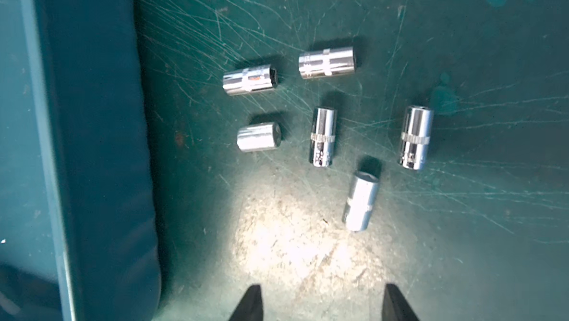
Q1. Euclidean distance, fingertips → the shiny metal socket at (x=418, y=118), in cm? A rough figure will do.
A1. 9

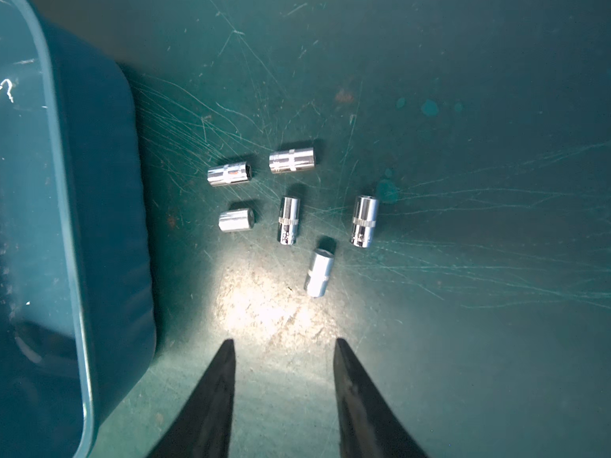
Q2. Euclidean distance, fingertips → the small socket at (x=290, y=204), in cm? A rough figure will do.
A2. 8

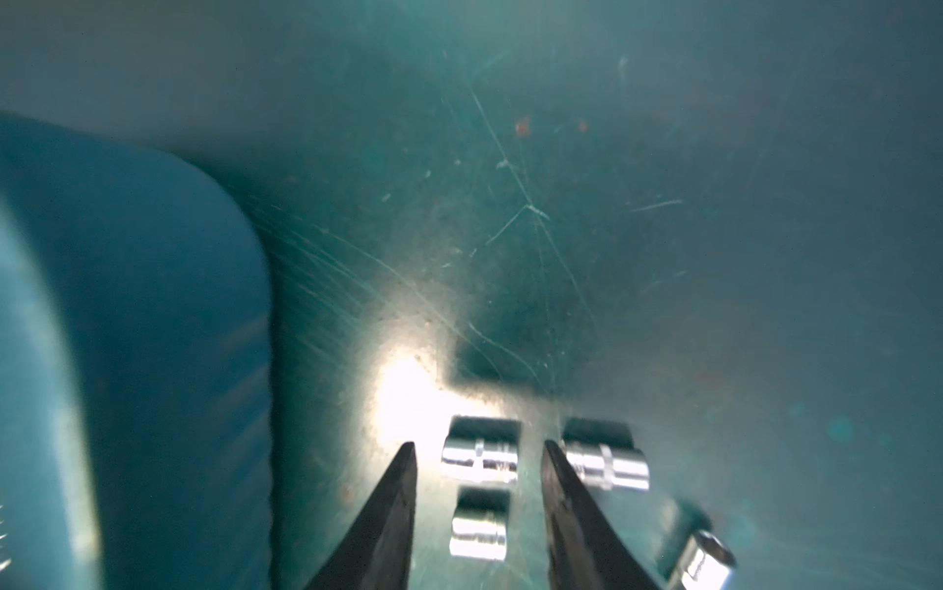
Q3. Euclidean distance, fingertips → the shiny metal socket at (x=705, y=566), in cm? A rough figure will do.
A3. 9

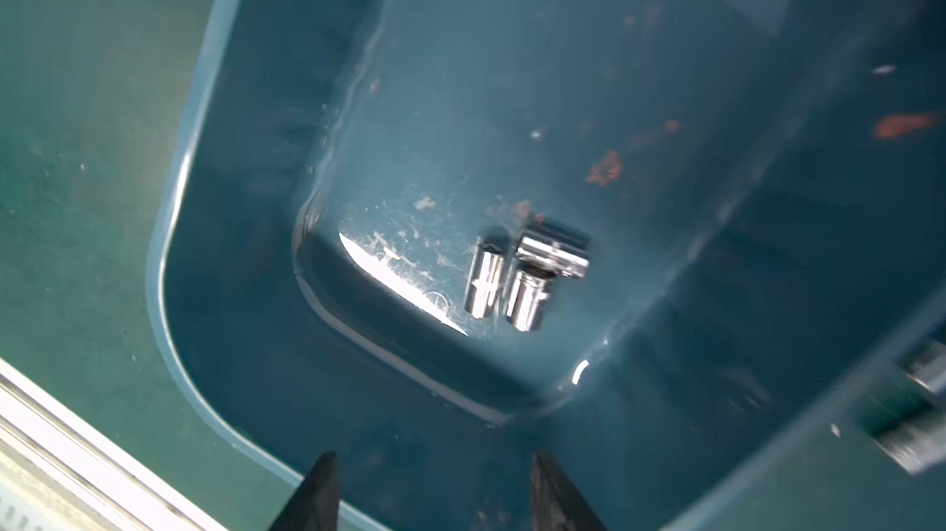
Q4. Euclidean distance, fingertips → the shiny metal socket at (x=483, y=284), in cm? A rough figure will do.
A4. 8

